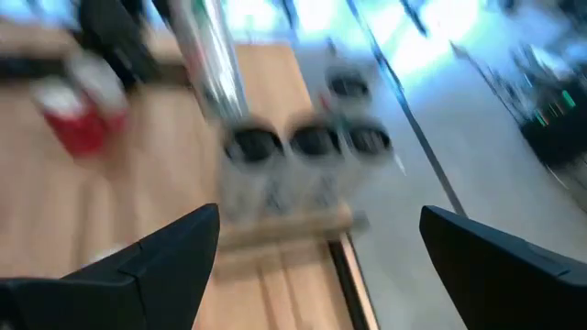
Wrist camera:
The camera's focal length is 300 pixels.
true distance pixel <196, 284> to pixel <397, 135> (m)	2.1
measured depth of pixel <342, 174> (m)	0.3
pixel <397, 135> depth from viewpoint (m)	2.0
nearer the camera, pixel <196, 284> or pixel <367, 191>	pixel <196, 284>
real distance pixel <367, 191> to pixel <555, 176> (m)	1.7
true distance pixel <454, 199> to pixel <75, 23> (m)	2.0
farther target (pixel <75, 23>, pixel <555, 176>)	pixel <555, 176>
